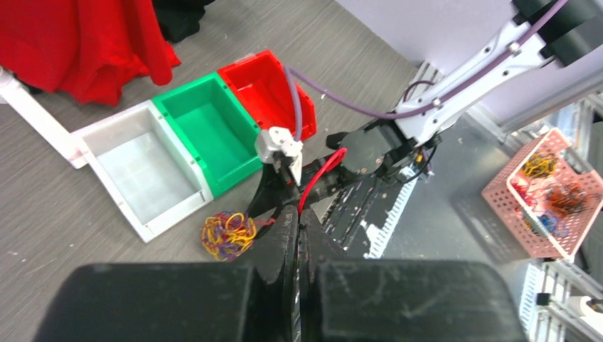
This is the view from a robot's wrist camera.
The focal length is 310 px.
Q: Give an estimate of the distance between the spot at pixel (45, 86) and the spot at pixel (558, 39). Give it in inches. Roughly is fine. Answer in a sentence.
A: The Euclidean distance from the spot at pixel (45, 86) to the spot at pixel (558, 39) measures 26 inches.
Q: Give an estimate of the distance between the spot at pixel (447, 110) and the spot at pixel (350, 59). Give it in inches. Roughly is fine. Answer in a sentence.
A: The Euclidean distance from the spot at pixel (447, 110) to the spot at pixel (350, 59) measures 17 inches.
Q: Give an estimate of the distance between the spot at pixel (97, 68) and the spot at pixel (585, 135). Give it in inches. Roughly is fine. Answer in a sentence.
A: The Euclidean distance from the spot at pixel (97, 68) to the spot at pixel (585, 135) measures 53 inches.
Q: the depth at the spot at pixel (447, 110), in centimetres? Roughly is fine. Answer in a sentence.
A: In this image, the depth of the spot at pixel (447, 110) is roughly 39 centimetres.
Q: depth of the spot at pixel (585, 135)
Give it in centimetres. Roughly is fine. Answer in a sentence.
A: Along the camera's viewing axis, the spot at pixel (585, 135) is 99 centimetres out.
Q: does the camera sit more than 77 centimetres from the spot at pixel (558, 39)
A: no
